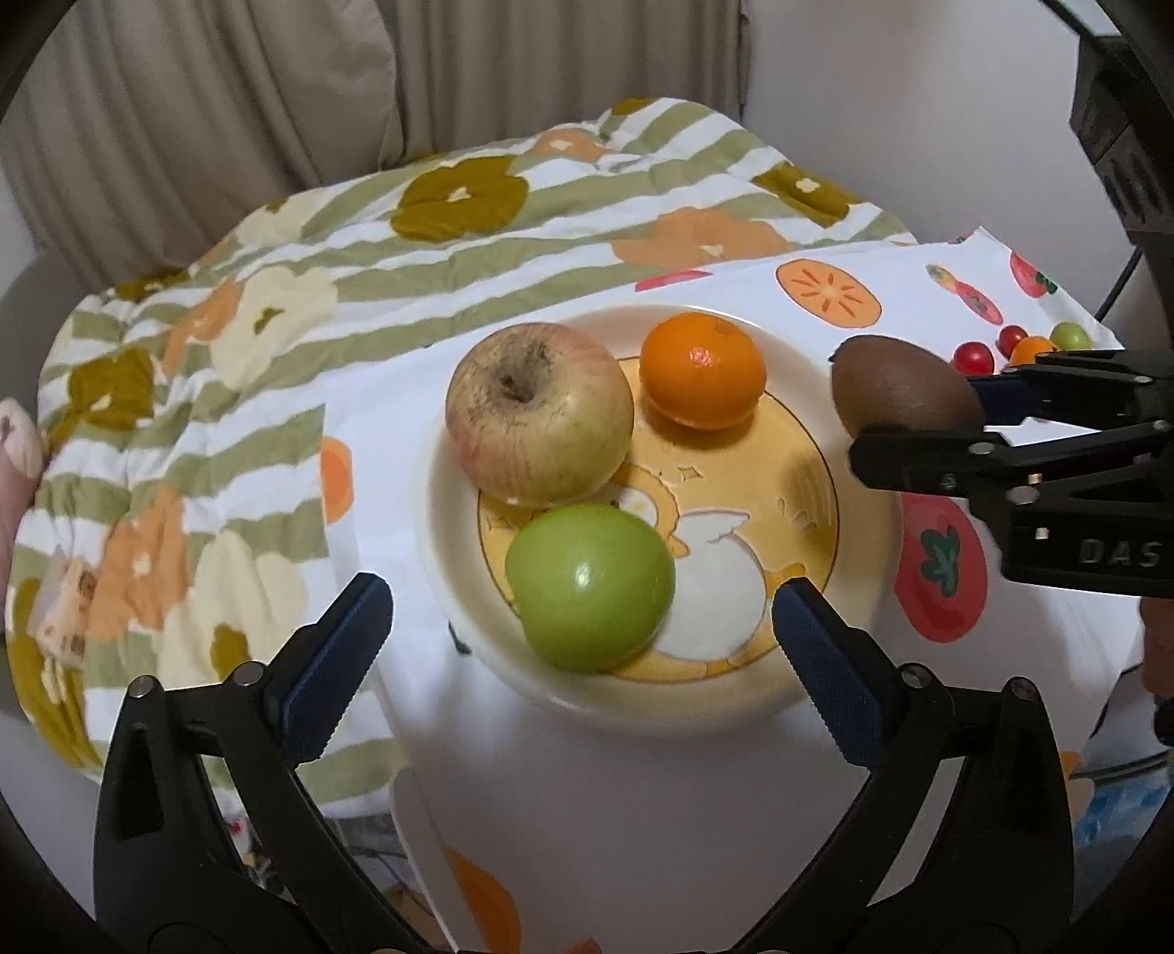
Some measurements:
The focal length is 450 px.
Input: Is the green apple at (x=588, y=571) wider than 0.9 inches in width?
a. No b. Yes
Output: b.
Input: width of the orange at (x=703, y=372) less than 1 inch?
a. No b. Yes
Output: a.
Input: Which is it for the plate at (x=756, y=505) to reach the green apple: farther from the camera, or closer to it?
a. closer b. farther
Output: a.
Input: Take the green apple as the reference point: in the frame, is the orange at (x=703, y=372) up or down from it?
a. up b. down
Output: a.
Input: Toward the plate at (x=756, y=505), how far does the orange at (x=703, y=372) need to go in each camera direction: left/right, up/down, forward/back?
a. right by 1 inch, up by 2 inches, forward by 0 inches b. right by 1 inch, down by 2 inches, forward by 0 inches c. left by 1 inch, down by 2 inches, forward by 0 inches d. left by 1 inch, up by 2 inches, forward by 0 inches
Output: b.
